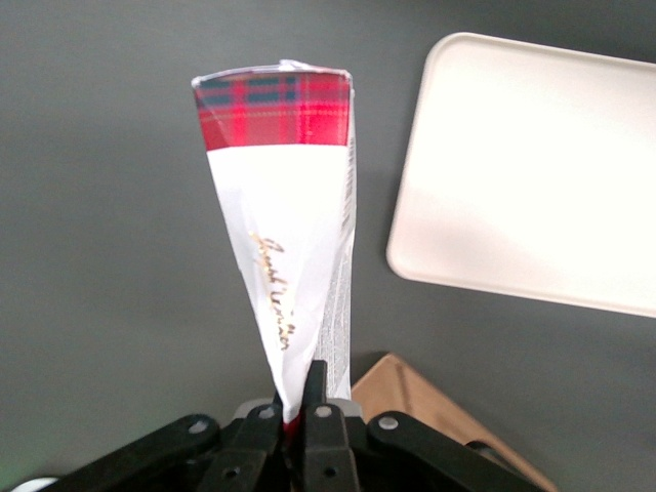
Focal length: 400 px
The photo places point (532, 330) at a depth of 496 millimetres.
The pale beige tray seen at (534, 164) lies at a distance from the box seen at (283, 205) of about 404 millimetres.
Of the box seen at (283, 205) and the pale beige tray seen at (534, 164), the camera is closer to the box.
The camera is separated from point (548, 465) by 563 millimetres.
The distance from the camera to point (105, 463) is 95 millimetres.
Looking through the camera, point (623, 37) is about 394 millimetres away.
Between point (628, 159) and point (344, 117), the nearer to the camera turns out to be point (344, 117).
